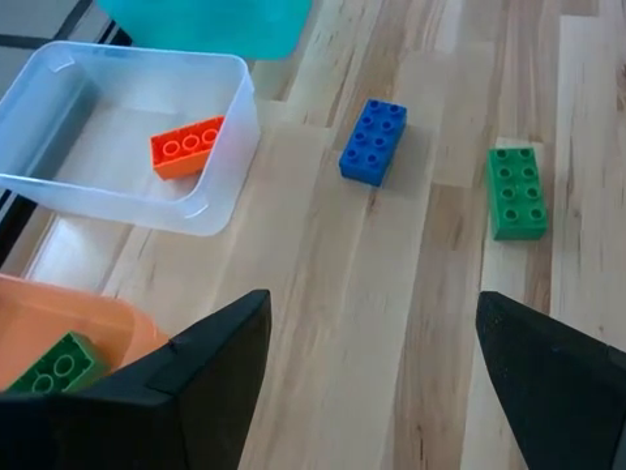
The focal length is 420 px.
measured depth of the spot at column 437, row 171 (millimeters) = 311
distant one of the spot at column 551, row 415, the spot at column 98, row 127 = spot at column 98, row 127
camera-to-spot at column 325, row 154 distance (millimeters) = 336
